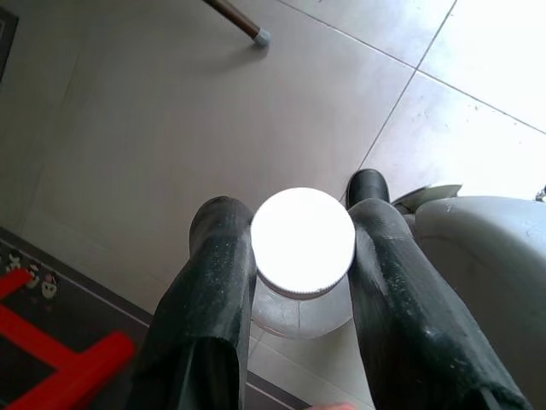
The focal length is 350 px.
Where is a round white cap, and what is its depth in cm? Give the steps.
Position in the image: (302, 230)
Edge pixels: (302, 188), (302, 297)
Size in pixels = 297 - 188 = 109 px
Real size ≈ 2.8 cm
Depth = focal length × real size / size in pixels = 350 × 2.8 / 109 = 9.0 cm
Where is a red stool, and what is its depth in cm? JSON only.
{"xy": [82, 373], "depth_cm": 66.6}
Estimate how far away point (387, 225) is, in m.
0.08
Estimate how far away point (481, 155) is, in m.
0.60
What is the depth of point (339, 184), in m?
0.64
